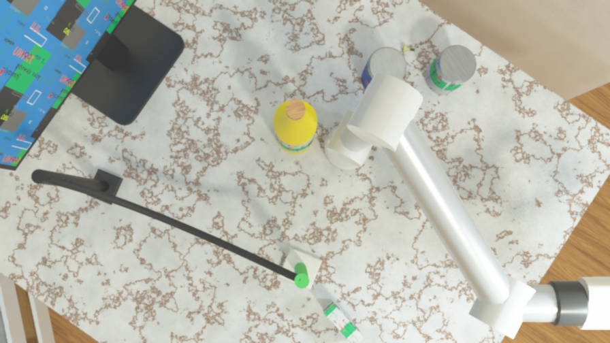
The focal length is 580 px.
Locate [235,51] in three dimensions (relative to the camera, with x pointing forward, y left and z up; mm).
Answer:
(1198, 142, 247)

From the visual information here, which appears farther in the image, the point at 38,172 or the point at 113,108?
the point at 113,108

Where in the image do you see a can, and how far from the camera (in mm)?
(384,64), 1089 mm

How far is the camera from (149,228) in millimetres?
1167

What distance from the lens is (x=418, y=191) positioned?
2.533 ft

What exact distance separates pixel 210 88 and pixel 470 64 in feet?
1.682

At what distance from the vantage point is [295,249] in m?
1.156

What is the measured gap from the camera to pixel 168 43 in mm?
1187

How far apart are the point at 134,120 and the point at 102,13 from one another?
25.5cm

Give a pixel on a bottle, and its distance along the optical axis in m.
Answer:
(295,126), 0.951 m

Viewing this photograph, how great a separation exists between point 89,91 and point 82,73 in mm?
137

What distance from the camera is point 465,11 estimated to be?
171.0 centimetres

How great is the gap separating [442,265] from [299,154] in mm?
363

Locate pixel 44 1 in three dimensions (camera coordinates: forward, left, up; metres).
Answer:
(0.815, 0.364, 0.238)

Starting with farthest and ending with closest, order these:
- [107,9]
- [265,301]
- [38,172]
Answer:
[265,301] > [107,9] > [38,172]

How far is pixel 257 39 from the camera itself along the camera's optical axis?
1201 mm

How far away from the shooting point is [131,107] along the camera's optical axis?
1.175 meters

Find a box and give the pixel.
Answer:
[342, 322]

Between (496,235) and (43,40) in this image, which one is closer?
(43,40)

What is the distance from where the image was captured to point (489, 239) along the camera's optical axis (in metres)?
1.178
